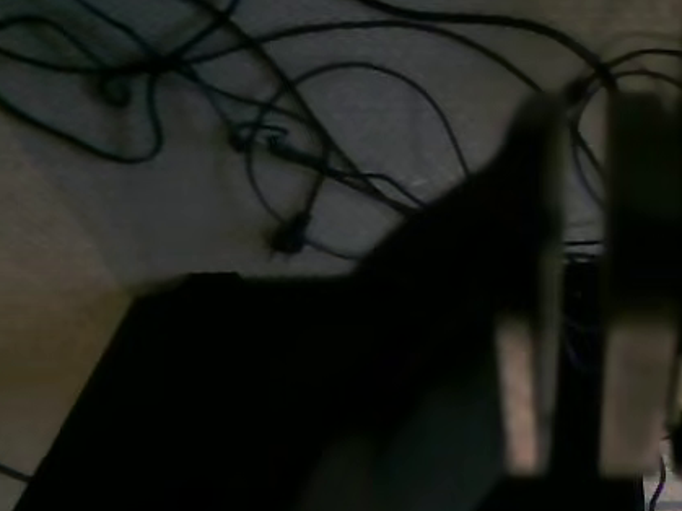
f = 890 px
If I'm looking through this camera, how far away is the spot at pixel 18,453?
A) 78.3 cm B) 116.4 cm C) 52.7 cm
B

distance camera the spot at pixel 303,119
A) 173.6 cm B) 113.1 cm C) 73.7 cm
C

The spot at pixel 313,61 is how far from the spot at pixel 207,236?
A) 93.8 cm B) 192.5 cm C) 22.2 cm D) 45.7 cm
C

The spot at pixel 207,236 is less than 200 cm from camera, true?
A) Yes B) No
A

